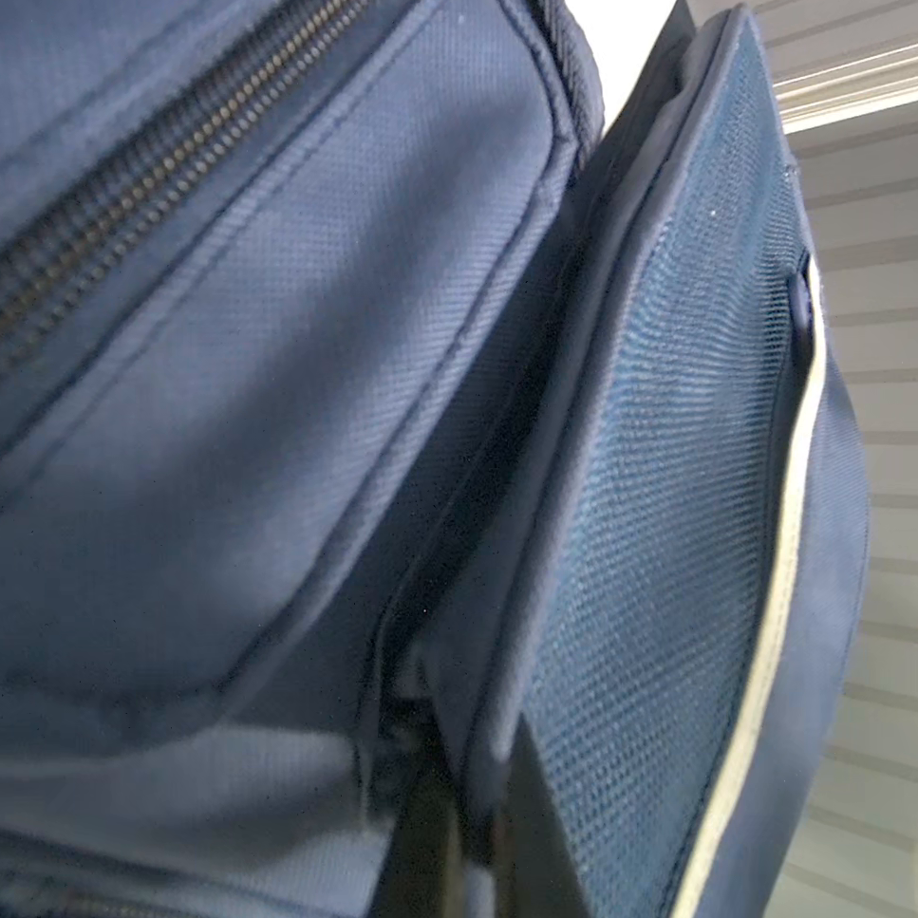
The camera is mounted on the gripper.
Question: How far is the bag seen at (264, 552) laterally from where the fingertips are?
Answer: Left by 1.0 in.

